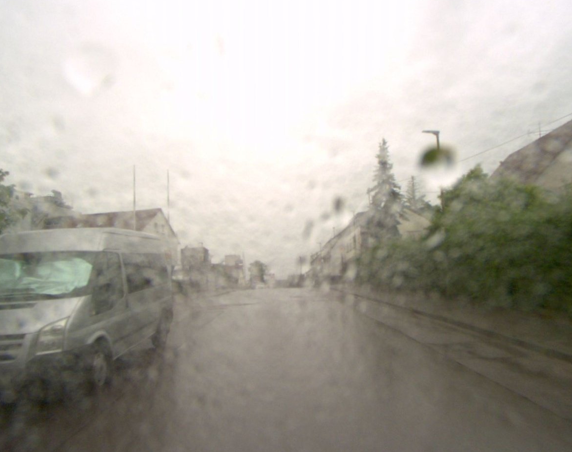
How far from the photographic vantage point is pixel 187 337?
10617 millimetres

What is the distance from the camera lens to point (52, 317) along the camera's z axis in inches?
201

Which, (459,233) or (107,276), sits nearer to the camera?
(107,276)

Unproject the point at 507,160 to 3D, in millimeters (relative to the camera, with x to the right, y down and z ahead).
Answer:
(17696, -5050, 36825)

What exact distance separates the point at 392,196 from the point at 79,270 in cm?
3121

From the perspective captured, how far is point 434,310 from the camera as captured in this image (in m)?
14.0

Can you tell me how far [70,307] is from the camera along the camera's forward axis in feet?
17.8

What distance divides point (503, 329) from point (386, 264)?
1405cm

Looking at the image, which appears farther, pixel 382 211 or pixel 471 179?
pixel 382 211

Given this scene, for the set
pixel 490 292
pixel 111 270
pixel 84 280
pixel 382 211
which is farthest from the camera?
pixel 382 211

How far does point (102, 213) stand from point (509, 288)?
59679mm

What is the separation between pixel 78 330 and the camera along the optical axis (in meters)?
5.25

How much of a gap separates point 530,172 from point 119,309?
29.0m

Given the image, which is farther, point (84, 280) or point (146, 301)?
point (146, 301)

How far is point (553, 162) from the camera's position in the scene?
26.9 meters

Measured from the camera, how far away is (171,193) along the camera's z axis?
3356 centimetres

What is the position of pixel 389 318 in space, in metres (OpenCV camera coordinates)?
(3.17, 2.86, 13.55)

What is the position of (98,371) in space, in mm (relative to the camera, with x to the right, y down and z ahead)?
(-2387, 1850, 5492)

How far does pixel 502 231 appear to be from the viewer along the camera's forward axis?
12.1 metres

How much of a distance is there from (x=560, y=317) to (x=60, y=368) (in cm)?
998

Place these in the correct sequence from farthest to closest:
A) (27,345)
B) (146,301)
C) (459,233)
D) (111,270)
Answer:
1. (459,233)
2. (146,301)
3. (111,270)
4. (27,345)

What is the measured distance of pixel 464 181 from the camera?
2084 centimetres

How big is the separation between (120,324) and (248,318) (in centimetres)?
766
